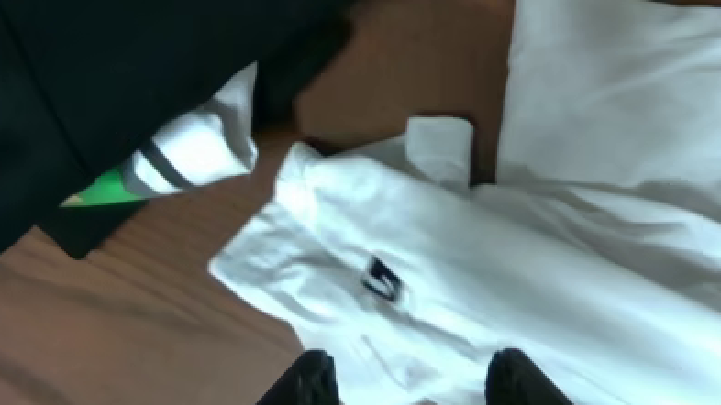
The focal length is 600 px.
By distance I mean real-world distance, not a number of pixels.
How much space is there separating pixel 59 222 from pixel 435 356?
0.17m

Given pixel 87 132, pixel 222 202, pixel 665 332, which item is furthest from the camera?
pixel 222 202

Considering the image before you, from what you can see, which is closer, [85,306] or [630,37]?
[630,37]

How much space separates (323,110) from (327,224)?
2.14 inches

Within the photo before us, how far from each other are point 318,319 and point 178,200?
88 mm

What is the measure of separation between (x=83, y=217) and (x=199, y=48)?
0.12 m

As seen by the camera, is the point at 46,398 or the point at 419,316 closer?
the point at 419,316

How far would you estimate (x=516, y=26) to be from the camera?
266mm

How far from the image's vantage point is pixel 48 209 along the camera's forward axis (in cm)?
20.0

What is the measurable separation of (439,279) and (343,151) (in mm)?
73

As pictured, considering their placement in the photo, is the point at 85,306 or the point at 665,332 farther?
the point at 85,306

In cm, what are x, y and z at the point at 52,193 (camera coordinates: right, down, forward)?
(-9.6, -0.3, 19.4)

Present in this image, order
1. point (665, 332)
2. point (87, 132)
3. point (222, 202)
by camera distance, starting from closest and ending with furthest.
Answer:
1. point (87, 132)
2. point (665, 332)
3. point (222, 202)

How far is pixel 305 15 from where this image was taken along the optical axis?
216 millimetres

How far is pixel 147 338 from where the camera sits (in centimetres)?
28.3

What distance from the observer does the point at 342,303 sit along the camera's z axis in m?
0.26

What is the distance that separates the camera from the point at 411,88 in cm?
27.2

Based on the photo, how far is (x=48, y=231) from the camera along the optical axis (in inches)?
10.83

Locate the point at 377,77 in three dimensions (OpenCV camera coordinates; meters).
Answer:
(0.008, -0.058, 0.276)

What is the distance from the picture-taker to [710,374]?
22.6 centimetres

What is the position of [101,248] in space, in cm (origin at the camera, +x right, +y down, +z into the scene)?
(-12.1, 2.1, 29.2)

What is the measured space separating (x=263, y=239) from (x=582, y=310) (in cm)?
14.1

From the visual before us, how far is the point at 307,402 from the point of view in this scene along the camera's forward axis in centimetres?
7.8
